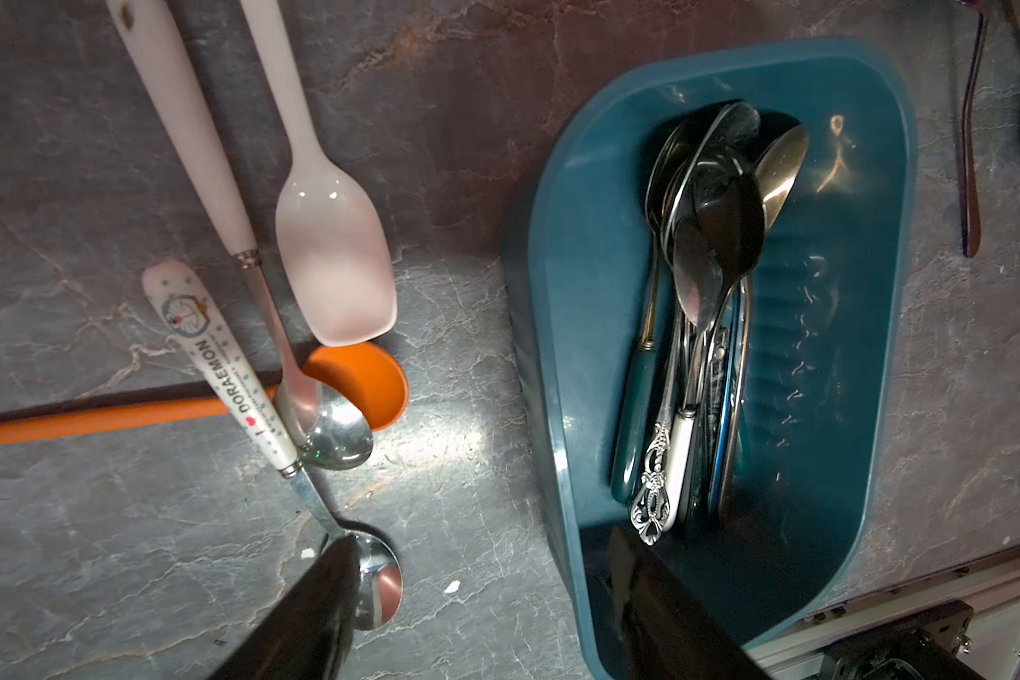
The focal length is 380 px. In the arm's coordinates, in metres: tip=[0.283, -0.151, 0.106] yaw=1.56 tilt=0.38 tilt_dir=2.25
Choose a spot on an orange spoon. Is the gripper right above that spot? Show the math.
Orange spoon: pixel (359, 383)
Where the gripper would land: (429, 404)
Error right in the image ~ -0.030 m
Error up in the image ~ 0.018 m
Image right, in the arm's axes = (cos(yaw), sin(yaw)) = (cos(1.56), sin(1.56)) = (0.011, 1.000)
Image up, in the arm's axes = (-sin(yaw), cos(yaw)) = (-1.000, 0.011)
Move = error right * image right + error up * image up = -0.030 * (0.011, 1.000) + 0.018 * (-1.000, 0.011) = (-0.018, -0.030) m
New position = tip + move = (0.283, -0.151) + (-0.018, -0.030) = (0.265, -0.181) m
Length of the move = sqrt((-0.018)**2 + (-0.030)**2) = 0.035 m
Lined up (within 0.02 m)? 0.035 >= 0.02, so no
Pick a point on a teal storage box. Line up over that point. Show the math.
Teal storage box: pixel (540, 306)
Where the gripper would land: (429, 404)
Error right in the image ~ 0.025 m
Error up in the image ~ 0.053 m
Image right, in the arm's axes = (cos(yaw), sin(yaw)) = (cos(1.56), sin(1.56)) = (0.011, 1.000)
Image up, in the arm's axes = (-sin(yaw), cos(yaw)) = (-1.000, 0.011)
Move = error right * image right + error up * image up = 0.025 * (0.011, 1.000) + 0.053 * (-1.000, 0.011) = (-0.053, 0.026) m
New position = tip + move = (0.283, -0.151) + (-0.053, 0.026) = (0.230, -0.125) m
Length of the move = sqrt((-0.053)**2 + 0.026**2) = 0.059 m
Lined up before moving (within 0.02 m)? 0.059 >= 0.02, so no
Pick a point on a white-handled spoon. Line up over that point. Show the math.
White-handled spoon: pixel (182, 118)
Where the gripper would land: (429, 404)
Error right in the image ~ -0.078 m
Error up in the image ~ 0.108 m
Image right, in the arm's axes = (cos(yaw), sin(yaw)) = (cos(1.56), sin(1.56)) = (0.011, 1.000)
Image up, in the arm's axes = (-sin(yaw), cos(yaw)) = (-1.000, 0.011)
Move = error right * image right + error up * image up = -0.078 * (0.011, 1.000) + 0.108 * (-1.000, 0.011) = (-0.109, -0.077) m
New position = tip + move = (0.283, -0.151) + (-0.109, -0.077) = (0.174, -0.228) m
Length of the move = sqrt((-0.109)**2 + (-0.077)**2) = 0.133 m
Lined up before moving (within 0.02 m)? 0.133 >= 0.02, so no
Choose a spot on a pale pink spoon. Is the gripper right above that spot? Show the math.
Pale pink spoon: pixel (330, 259)
Where the gripper would land: (429, 404)
Error right in the image ~ -0.037 m
Error up in the image ~ 0.065 m
Image right, in the arm's axes = (cos(yaw), sin(yaw)) = (cos(1.56), sin(1.56)) = (0.011, 1.000)
Image up, in the arm's axes = (-sin(yaw), cos(yaw)) = (-1.000, 0.011)
Move = error right * image right + error up * image up = -0.037 * (0.011, 1.000) + 0.065 * (-1.000, 0.011) = (-0.065, -0.036) m
New position = tip + move = (0.283, -0.151) + (-0.065, -0.036) = (0.218, -0.187) m
Length of the move = sqrt((-0.065)**2 + (-0.036)**2) = 0.074 m
Lined up (within 0.02 m)? 0.074 >= 0.02, so no
